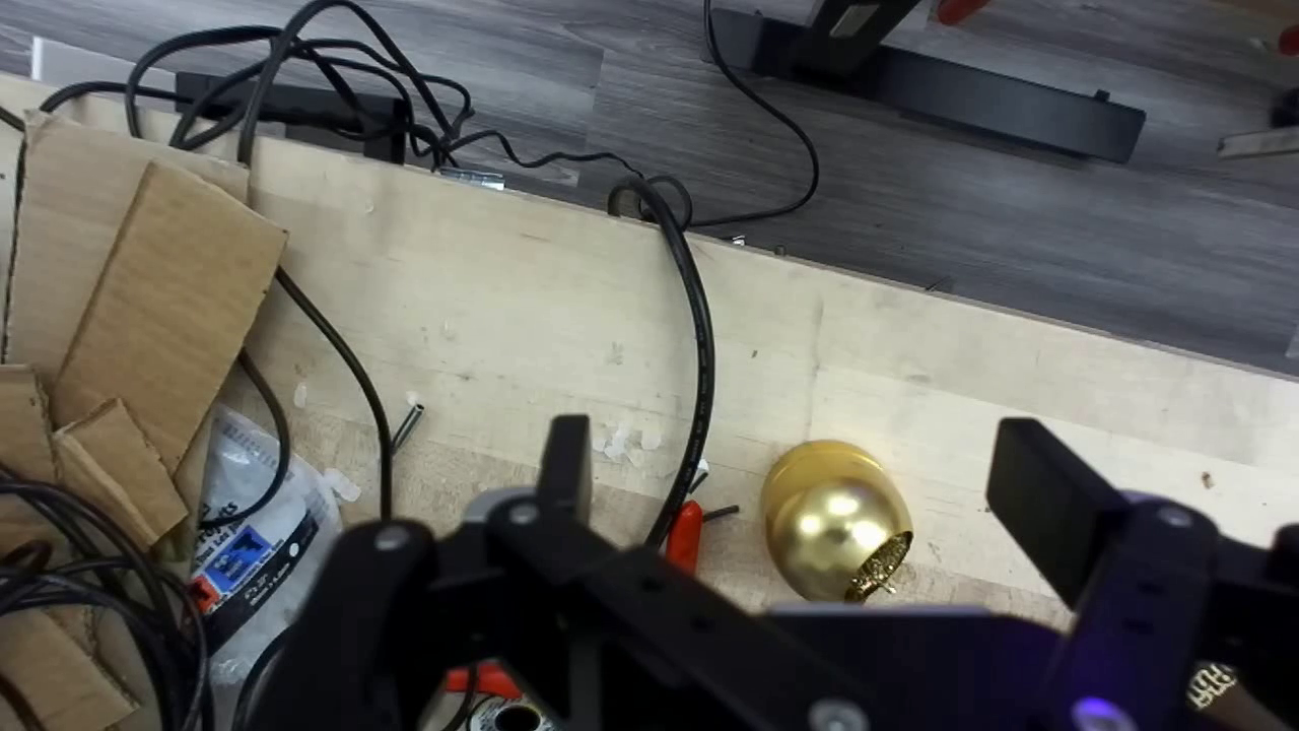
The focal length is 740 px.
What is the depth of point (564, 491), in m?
0.125
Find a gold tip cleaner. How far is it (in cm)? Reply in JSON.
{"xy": [837, 524], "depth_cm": 31.9}
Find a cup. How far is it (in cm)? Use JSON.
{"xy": [1213, 686], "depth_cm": 35.4}
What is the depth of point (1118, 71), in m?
1.185
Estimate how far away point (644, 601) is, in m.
0.088
